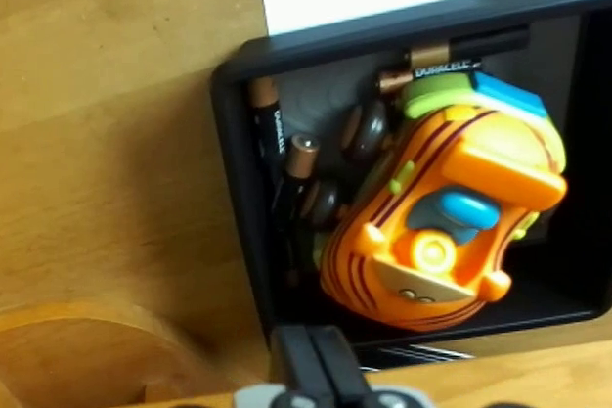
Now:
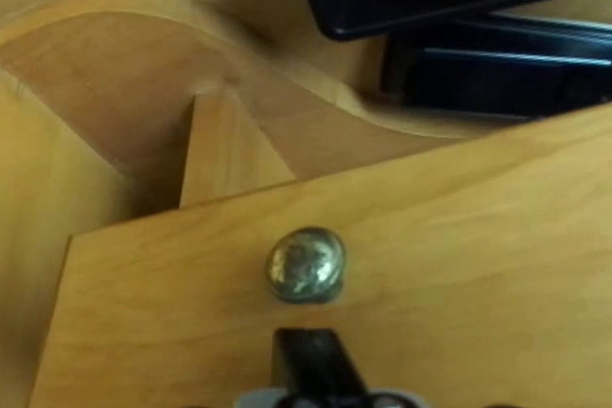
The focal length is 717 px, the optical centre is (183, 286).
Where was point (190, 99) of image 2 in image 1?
[140, 388]
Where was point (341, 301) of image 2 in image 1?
out of view
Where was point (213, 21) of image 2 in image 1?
[169, 330]
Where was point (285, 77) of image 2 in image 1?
[221, 375]
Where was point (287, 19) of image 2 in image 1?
[226, 330]
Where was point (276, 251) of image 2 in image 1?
out of view
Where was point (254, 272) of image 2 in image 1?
out of view
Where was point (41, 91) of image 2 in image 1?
[5, 375]
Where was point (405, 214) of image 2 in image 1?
out of view
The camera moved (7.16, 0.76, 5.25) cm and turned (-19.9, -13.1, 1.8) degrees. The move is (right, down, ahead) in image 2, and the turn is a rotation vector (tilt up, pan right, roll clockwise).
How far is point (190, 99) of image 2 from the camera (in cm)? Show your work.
Same point in image 1: (140, 388)
Lens distortion: small
Without the rotation = (140, 388) rotated by (19.9, 13.1, -1.8) degrees = (307, 133)
Disparity in x = 307 - 190 = 117 px
Pixels from centre = 307 - 183 = 124 px
Depth = (focal length * move right - pixels from centre * move ahead) / disparity = (717 * 7.16 - 124 * 5.25) / 117 = (5133.72 - 651) / 117 = 4482.72 / 117 = 38.3 cm
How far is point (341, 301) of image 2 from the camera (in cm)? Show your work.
Same point in image 1: out of view, so can't triangulate
Depth ≈ 18.6 cm
